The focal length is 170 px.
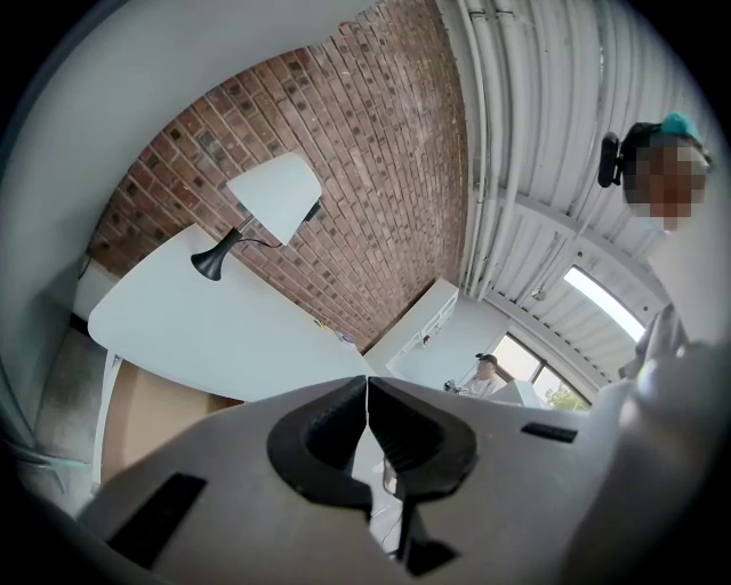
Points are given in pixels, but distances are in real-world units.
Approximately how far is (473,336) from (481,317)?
15.89 inches

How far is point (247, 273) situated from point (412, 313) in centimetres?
166.5

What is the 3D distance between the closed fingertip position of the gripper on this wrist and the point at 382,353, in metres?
1.81

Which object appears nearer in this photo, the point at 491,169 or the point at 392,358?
the point at 491,169

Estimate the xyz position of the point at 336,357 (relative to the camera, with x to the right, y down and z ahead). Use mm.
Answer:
(-143, 323, 792)

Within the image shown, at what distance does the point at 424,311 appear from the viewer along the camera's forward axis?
1870 millimetres

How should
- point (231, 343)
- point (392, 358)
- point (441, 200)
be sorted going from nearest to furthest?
point (231, 343), point (441, 200), point (392, 358)

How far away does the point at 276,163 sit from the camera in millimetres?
316

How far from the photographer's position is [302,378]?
0.41 metres

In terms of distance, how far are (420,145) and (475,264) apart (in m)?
1.91

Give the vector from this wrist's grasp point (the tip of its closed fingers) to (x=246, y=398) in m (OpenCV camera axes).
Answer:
(-0.203, 0.123, 0.110)

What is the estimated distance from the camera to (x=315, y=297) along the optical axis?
105.7 cm

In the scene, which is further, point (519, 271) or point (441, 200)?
point (519, 271)

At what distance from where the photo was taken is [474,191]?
1462mm

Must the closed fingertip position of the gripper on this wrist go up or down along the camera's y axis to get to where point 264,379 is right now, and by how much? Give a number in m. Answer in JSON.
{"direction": "down", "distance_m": 0.127}

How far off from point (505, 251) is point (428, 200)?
1.75 meters

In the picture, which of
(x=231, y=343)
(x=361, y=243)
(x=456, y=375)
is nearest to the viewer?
(x=231, y=343)

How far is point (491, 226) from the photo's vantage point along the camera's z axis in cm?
159.2

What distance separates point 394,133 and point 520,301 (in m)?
3.19

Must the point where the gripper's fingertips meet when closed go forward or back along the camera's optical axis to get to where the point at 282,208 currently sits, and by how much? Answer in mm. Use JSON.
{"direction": "forward", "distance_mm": 233}

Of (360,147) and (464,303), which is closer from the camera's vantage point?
(360,147)

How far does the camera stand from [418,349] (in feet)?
9.13

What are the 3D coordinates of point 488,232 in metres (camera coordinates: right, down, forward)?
(1.390, -0.657, 1.669)

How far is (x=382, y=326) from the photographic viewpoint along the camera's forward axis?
6.156 ft

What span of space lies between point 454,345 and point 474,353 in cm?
38.4

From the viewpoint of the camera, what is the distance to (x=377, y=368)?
68.19 inches

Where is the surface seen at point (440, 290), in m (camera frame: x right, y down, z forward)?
(0.868, 0.008, 1.922)
